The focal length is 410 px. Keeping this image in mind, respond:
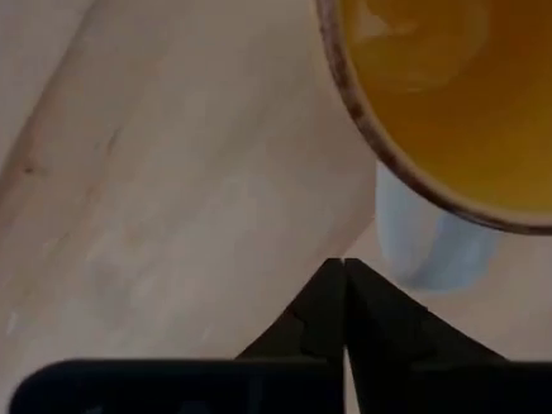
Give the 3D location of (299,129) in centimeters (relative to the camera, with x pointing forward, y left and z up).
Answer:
(17.2, -1.0, 3.2)

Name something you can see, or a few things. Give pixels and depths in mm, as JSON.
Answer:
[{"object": "handle", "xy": [433, 243], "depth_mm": 177}]

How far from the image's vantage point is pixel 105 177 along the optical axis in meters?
0.180

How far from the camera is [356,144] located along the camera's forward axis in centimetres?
17.3

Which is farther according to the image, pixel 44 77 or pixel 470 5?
pixel 44 77

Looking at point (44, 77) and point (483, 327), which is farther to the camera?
point (483, 327)

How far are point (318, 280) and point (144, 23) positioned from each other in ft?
0.414

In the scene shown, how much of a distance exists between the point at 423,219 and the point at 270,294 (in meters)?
0.080

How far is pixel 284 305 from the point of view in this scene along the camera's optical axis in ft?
0.659

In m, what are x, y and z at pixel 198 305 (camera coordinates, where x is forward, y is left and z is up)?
(0.201, 0.037, -0.048)

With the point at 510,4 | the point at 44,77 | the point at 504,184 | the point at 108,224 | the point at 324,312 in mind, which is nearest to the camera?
the point at 324,312

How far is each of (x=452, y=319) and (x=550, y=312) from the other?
0.052 m

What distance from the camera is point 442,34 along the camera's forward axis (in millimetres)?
142

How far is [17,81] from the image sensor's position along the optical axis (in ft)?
0.549

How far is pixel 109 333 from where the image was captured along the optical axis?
0.208 m

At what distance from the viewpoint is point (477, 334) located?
8.12 inches

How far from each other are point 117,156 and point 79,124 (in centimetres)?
1.9

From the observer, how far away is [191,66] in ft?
0.538
